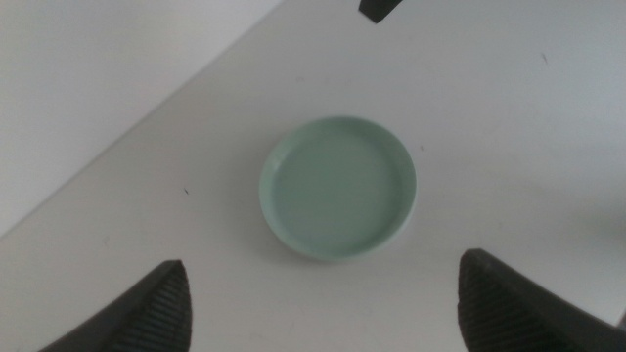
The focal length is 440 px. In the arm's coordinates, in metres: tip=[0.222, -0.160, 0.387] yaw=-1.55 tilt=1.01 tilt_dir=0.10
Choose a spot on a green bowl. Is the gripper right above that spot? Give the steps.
Green bowl: at (338, 186)
Spot straight below the gripper: below the picture
Gap right in the picture ~ -0.022 m
Gap up in the picture ~ 0.268 m
Picture right, in the arm's axes = (cos(yaw), sin(yaw)) = (cos(-1.55), sin(-1.55)) = (0.021, -1.000)
Picture up, in the arm's axes = (-sin(yaw), cos(yaw)) = (1.000, 0.021)
Move = gap right * picture right + gap up * picture up = -0.022 * (0.021, -1.000) + 0.268 * (1.000, 0.021) = (0.268, 0.028) m
New position = tip + move = (0.222, -0.160) + (0.268, 0.028) = (0.490, -0.132) m
Distance to move = sqrt(0.268**2 + 0.028**2) = 0.269 m
Lined up (within 0.02 m)? 0.269 >= 0.02, so no
